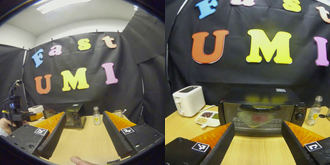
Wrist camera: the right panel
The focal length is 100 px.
Input: The spot at (322, 128) is how far from the camera? Answer in centimeters.
Output: around 33.0 centimetres
Input: How far away does the white toaster at (189, 100) sit from the point where this was shot? Answer in centimeters.
Output: around 45.6 centimetres
Input: Work out how far the spot at (249, 24) is from the camera's viewpoint. Answer in centimeters.
Output: around 59.5 centimetres
